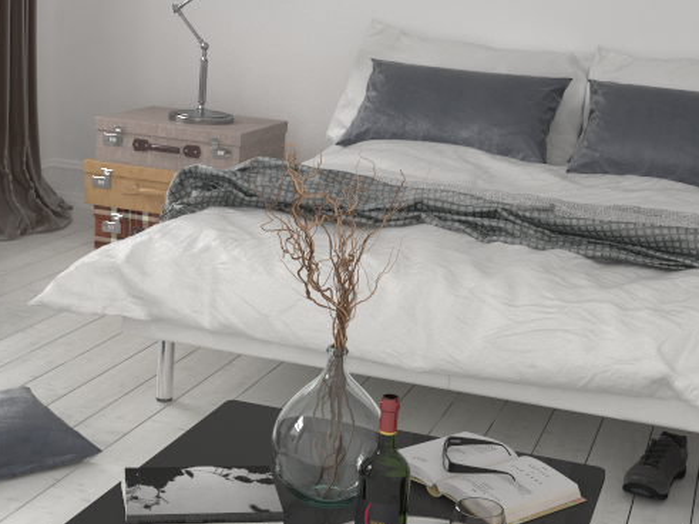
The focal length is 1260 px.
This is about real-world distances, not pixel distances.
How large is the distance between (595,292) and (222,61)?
3.01 meters

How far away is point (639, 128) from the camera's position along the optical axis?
179 inches

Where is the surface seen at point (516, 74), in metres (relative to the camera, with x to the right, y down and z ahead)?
(0.65, -0.73, 4.88)

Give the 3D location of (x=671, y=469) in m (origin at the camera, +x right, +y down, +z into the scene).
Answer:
(0.81, 0.52, 3.21)

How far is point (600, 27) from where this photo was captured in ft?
16.9

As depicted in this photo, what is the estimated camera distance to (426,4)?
5.35 m

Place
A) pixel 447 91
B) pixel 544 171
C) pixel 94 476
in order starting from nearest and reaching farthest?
pixel 94 476, pixel 544 171, pixel 447 91

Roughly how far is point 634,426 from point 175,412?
1310 millimetres

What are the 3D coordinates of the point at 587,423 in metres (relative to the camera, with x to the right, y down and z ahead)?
(0.69, 0.46, 3.66)

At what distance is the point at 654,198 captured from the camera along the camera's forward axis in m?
4.07

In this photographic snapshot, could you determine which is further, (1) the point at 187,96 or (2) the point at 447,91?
(1) the point at 187,96

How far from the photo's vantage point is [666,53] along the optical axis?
16.7 feet

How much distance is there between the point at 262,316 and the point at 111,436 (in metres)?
0.51

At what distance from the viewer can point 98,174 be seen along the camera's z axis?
520 cm

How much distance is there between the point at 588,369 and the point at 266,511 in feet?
3.68

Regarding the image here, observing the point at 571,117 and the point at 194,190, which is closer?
the point at 194,190

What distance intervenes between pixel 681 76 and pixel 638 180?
0.56 meters

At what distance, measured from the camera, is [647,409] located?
10.1ft

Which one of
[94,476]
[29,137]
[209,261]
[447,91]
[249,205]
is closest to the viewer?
[94,476]

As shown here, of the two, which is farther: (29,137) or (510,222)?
(29,137)

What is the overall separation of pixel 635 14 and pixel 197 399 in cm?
257

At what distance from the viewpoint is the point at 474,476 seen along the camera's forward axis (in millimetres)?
2339

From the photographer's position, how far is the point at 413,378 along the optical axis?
325 cm
